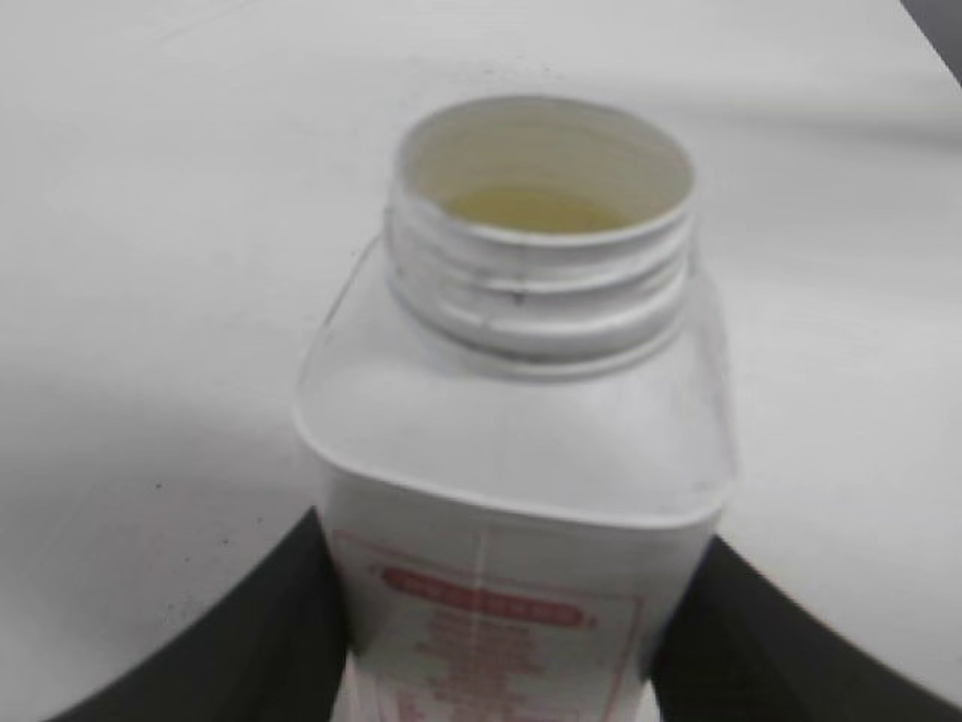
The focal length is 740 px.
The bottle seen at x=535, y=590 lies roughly 1.5 inches from the fingertips.
